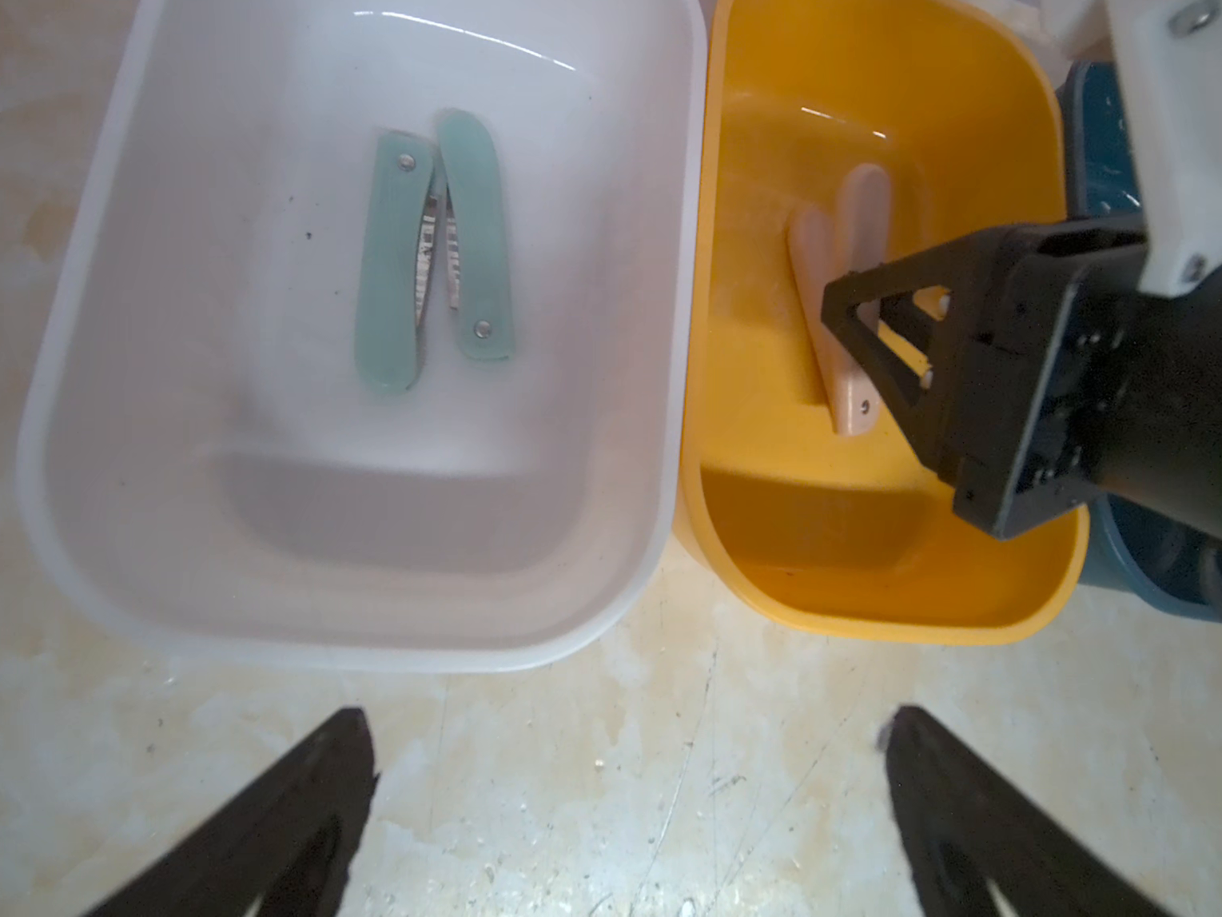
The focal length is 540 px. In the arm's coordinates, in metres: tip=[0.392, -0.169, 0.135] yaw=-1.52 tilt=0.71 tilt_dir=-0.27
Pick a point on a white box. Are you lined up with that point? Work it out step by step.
White box: at (101, 208)
Where the gripper would land if lowered vertically: (569, 669)
Gap right in the image ≈ -0.120 m
Gap up in the image ≈ 0.108 m
Image right, in the arm's axes = (cos(yaw), sin(yaw)) = (cos(-1.52), sin(-1.52)) = (0.051, -0.999)
Image up, in the arm's axes = (-sin(yaw), cos(yaw)) = (0.999, 0.051)
Move = gap right × image right + gap up × image up = -0.120 × (0.051, -0.999) + 0.108 × (0.999, 0.051) = (0.102, 0.125) m
Target = tip + move = (0.392, -0.169) + (0.102, 0.125) = (0.494, -0.044) m
Distance to move = √(0.102² + 0.125²) = 0.161 m
Lined up (within 0.02 m)? 0.161 ≥ 0.02, so no
